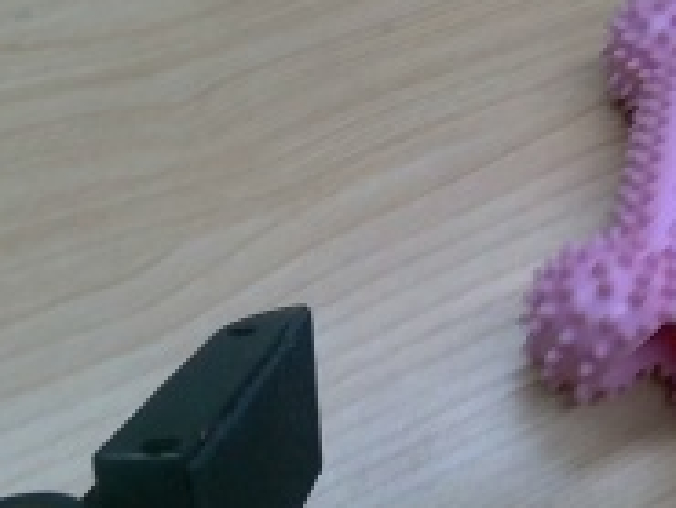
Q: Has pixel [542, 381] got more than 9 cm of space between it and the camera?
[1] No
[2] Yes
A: 2
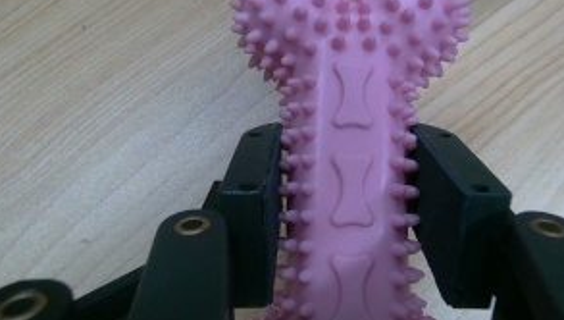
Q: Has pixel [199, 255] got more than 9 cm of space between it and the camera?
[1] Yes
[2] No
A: 2
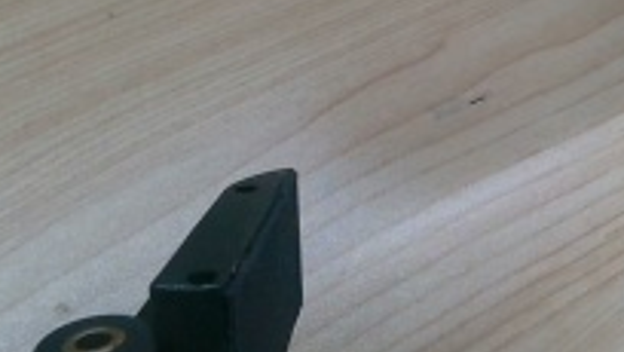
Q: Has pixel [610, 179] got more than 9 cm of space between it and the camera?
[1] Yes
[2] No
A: 1
